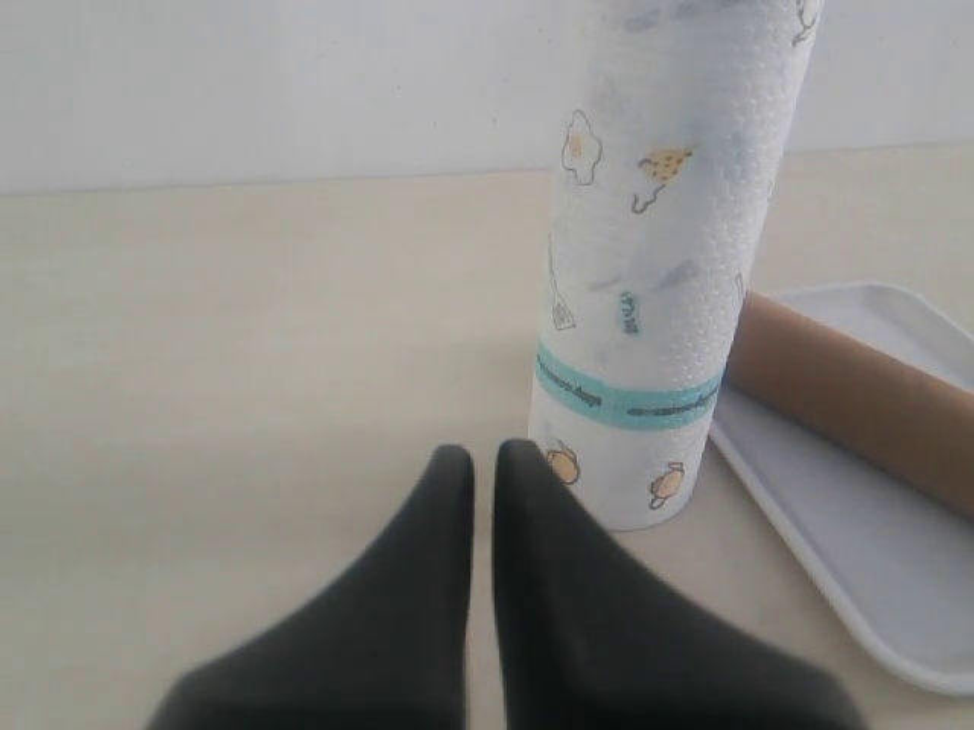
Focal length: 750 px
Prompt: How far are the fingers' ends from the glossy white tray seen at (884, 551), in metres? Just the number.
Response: 0.280

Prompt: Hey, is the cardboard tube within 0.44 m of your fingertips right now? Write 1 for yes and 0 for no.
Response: 1

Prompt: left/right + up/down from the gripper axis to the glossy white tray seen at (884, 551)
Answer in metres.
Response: right: 0.173; down: 0.134

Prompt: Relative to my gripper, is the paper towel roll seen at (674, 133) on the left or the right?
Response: right

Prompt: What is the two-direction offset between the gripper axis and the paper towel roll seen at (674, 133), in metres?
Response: right: 0.059; up: 0.047

